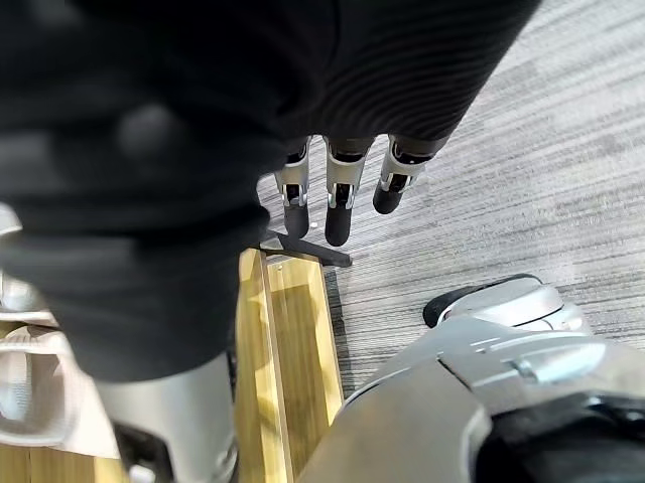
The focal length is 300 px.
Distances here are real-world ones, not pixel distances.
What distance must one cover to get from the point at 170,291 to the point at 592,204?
58.0 cm

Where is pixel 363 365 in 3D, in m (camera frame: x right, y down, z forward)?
(0.096, 0.216, 0.588)

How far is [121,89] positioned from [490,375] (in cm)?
11.6

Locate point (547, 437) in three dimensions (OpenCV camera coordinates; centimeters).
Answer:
(6.0, 4.7, 7.7)

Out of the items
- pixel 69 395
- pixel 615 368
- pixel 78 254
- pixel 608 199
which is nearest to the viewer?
pixel 78 254

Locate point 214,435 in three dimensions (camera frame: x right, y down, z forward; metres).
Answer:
(-0.022, 0.040, 0.067)

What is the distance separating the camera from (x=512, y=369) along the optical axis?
97mm

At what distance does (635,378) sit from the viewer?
86 millimetres

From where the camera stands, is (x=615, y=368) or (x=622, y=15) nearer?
(x=615, y=368)

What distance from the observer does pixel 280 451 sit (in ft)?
1.199

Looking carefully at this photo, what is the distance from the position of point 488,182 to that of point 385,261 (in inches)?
8.58

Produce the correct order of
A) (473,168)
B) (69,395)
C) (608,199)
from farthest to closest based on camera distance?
(473,168) → (608,199) → (69,395)

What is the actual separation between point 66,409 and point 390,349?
0.473 metres

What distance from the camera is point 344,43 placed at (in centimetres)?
5.2

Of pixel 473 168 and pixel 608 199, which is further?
pixel 473 168

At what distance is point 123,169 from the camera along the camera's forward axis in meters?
0.041

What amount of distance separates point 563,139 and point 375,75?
56.0cm

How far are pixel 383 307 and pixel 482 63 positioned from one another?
21.40 inches

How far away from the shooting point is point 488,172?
508mm

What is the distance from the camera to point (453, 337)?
149 millimetres

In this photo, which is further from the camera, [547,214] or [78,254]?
[547,214]

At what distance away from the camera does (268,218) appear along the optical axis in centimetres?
6.4

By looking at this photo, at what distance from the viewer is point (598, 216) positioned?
0.430 metres
